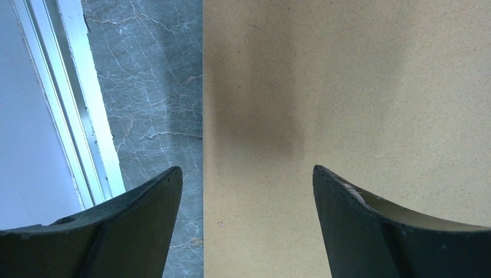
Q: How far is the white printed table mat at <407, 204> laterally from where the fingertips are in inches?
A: not in this picture
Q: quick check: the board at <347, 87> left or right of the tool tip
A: right
